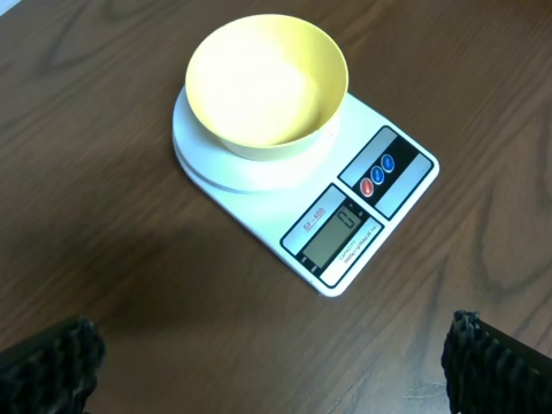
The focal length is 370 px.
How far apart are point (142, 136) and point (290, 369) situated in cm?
24.6

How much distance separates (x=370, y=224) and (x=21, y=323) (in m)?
0.29

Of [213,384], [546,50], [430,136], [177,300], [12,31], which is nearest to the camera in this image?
[213,384]

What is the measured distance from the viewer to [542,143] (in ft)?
1.10

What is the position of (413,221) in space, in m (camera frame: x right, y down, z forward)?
(0.115, 0.012, 0.314)

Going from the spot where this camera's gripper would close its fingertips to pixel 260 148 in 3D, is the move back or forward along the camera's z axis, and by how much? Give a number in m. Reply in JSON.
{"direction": "forward", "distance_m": 0.158}

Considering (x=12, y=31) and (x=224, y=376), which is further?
(x=12, y=31)

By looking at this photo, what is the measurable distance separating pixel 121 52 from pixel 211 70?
0.518ft

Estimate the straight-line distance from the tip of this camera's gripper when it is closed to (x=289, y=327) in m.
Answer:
0.20

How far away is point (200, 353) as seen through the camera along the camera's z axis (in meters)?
0.28

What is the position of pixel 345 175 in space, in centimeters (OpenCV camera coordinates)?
(5.7, -2.6, 30.9)

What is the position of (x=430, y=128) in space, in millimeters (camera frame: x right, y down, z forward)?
(143, -73, 345)

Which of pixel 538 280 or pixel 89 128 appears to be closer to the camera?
pixel 538 280

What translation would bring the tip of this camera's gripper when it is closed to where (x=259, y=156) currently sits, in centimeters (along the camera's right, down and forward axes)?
(-1.1, -7.1, 18.1)

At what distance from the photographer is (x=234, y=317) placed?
292 mm

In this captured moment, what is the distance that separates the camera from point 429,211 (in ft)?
1.04

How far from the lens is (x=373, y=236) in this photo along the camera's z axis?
0.970ft

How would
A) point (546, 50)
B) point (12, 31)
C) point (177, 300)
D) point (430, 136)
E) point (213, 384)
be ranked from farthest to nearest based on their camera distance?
point (12, 31) → point (546, 50) → point (430, 136) → point (177, 300) → point (213, 384)

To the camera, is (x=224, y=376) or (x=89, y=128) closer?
(x=224, y=376)

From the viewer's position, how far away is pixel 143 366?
0.28 meters

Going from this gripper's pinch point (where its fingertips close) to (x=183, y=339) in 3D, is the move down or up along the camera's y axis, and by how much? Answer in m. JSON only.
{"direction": "down", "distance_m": 0.069}

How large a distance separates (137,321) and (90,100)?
226 millimetres

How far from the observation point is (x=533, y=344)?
27.6 centimetres

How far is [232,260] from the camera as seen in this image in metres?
0.31

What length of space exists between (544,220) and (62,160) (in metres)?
0.43

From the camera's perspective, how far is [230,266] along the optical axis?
307 millimetres

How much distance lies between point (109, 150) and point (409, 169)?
273 mm
